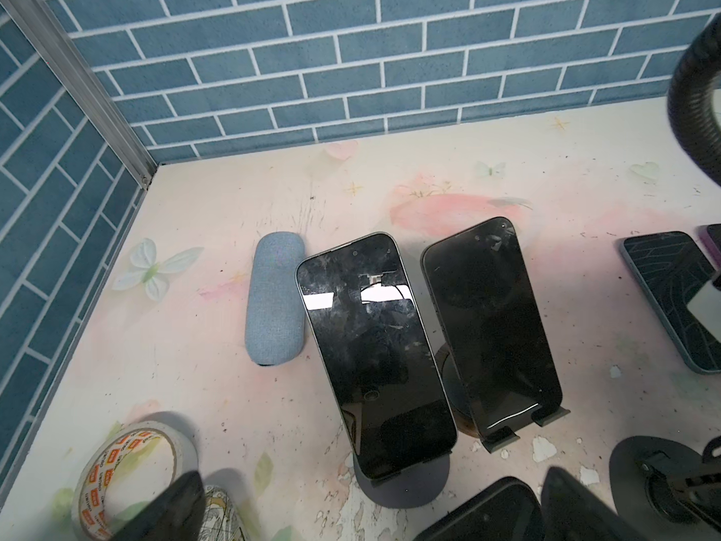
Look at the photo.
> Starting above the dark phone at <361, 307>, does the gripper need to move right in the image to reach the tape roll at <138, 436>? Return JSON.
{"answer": "no"}
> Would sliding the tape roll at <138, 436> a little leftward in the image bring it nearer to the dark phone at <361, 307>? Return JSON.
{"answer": "no"}
